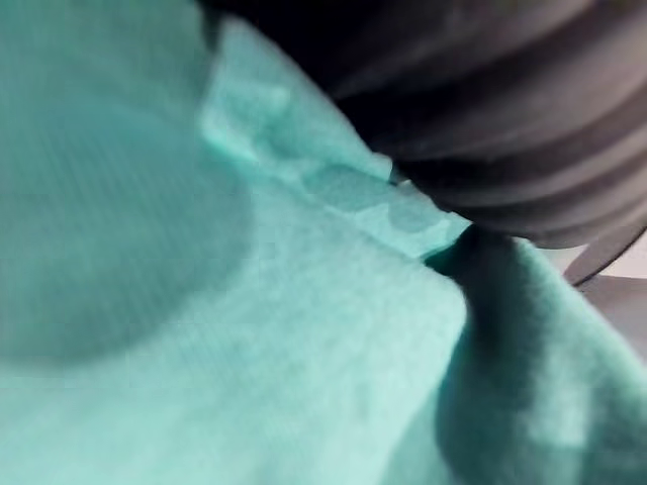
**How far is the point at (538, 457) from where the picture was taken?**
Looks like 6.4 cm.

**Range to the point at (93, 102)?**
Roughly 4.7 cm from the viewpoint.

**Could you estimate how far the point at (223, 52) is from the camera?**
Close to 5.2 cm.

